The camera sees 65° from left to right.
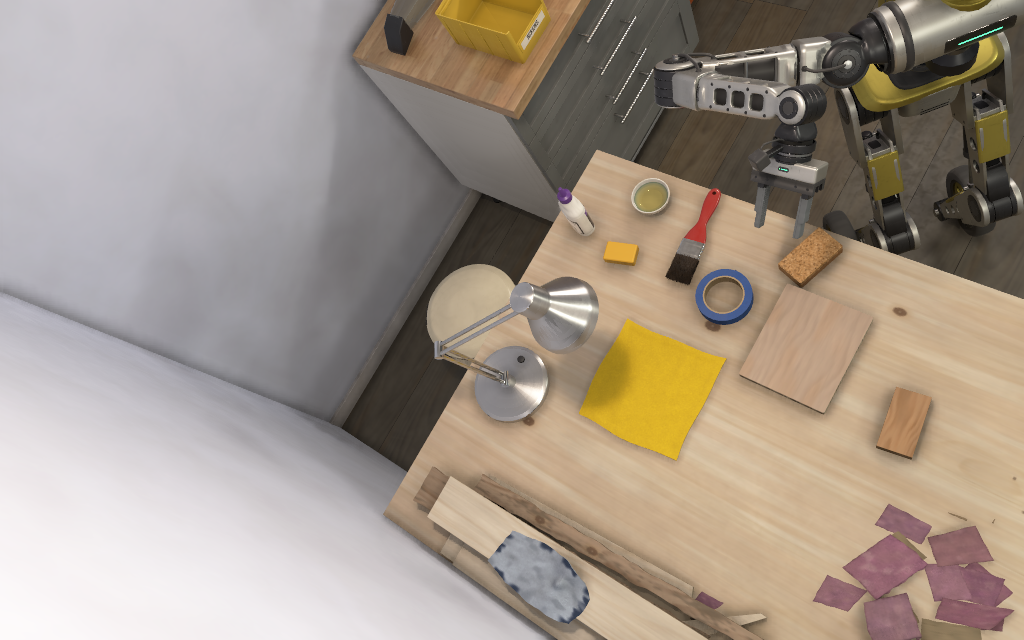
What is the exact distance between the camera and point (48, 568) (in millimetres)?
681

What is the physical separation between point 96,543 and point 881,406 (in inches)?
50.43

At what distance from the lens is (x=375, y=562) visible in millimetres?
1327

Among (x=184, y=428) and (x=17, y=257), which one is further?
(x=17, y=257)

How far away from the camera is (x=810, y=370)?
5.005ft

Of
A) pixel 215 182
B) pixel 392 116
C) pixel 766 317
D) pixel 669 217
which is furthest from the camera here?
pixel 392 116

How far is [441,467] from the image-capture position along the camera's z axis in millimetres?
1749

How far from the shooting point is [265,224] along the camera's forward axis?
230.2cm

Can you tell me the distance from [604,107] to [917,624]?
5.408ft

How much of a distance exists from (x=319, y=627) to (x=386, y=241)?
6.466 feet

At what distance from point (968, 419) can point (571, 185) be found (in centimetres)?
135.6

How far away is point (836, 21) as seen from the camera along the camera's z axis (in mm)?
2796

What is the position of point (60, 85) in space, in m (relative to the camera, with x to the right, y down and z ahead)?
(-0.950, -0.494, 1.700)

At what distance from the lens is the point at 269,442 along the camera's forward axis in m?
1.84

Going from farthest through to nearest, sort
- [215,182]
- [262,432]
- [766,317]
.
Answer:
[215,182]
[262,432]
[766,317]

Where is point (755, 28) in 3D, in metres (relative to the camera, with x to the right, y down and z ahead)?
(0.875, -1.047, 2.902)

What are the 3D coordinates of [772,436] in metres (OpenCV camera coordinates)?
(0.492, 0.220, 1.525)

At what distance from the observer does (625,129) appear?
8.622ft

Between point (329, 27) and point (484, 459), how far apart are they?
1276mm

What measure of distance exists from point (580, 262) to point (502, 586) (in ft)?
2.31

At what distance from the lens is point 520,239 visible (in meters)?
2.96

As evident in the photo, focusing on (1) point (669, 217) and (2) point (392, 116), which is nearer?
(1) point (669, 217)
